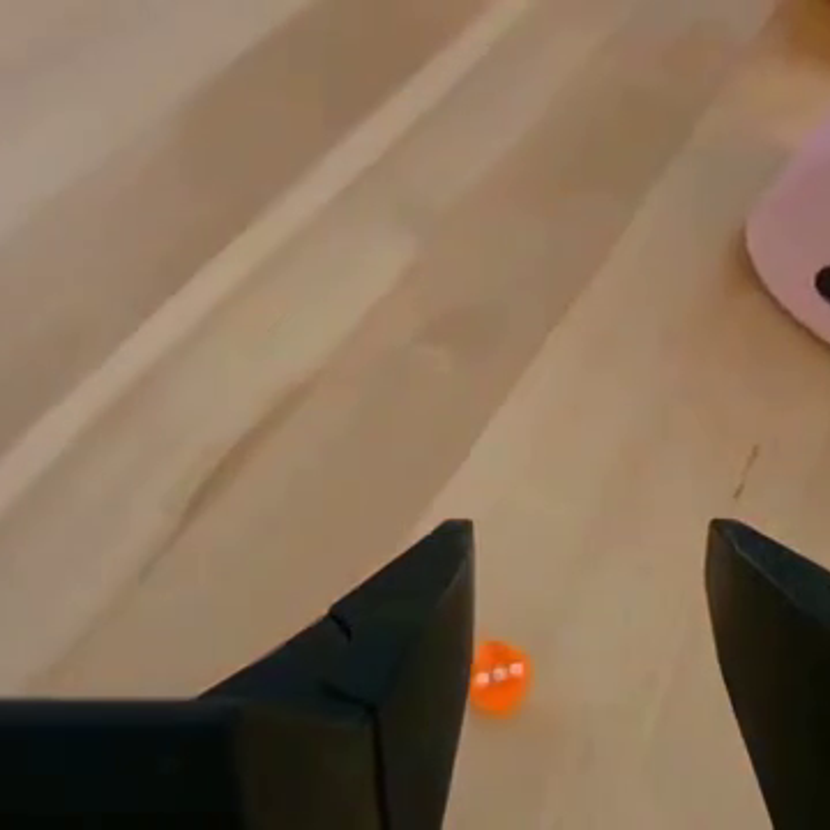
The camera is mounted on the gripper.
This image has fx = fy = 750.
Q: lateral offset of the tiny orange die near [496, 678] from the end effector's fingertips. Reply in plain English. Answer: 15 millimetres to the left to line up with the tiny orange die near [496, 678].
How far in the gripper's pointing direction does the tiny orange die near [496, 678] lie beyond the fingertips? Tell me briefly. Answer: Looks like 53 millimetres.
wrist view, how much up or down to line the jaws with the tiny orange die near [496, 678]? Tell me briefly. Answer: Estimate: 65 millimetres down.
